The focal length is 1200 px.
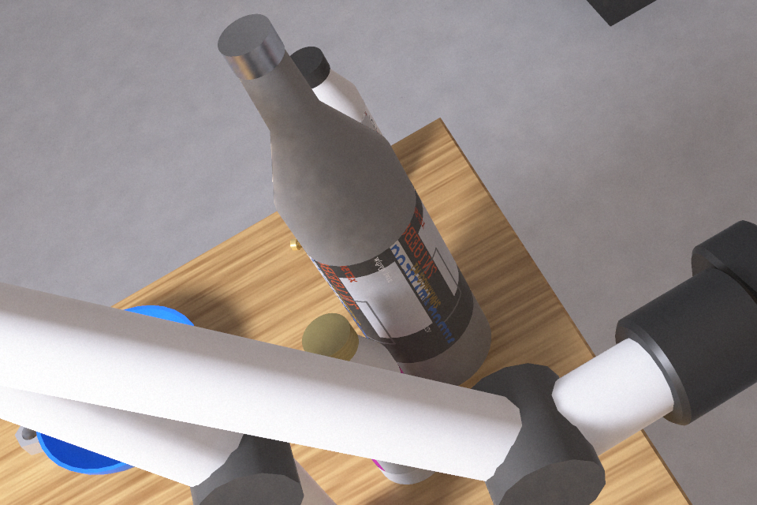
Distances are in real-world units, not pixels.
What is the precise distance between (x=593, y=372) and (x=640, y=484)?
161mm

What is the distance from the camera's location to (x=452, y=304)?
29.82 inches

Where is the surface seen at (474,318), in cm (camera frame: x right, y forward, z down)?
(6.3, 78.7, 4.3)

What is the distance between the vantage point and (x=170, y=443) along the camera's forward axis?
0.566m

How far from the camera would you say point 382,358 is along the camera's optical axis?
702 millimetres

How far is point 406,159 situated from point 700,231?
0.947 m

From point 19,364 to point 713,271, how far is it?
0.335 meters

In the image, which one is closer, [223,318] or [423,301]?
[423,301]

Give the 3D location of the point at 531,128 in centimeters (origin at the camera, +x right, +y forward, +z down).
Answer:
(26.0, 203.0, -21.0)

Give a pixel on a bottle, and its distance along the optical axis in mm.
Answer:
(359, 217), 669 mm

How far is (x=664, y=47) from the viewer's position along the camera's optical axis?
2026 mm

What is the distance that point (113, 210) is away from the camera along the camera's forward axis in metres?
2.316

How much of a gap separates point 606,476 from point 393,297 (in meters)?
0.168

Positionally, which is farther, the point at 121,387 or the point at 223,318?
the point at 223,318

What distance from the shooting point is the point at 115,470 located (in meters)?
0.828

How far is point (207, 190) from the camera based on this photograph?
2.246m

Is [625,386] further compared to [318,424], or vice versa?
[625,386]

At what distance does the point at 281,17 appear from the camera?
2.482m
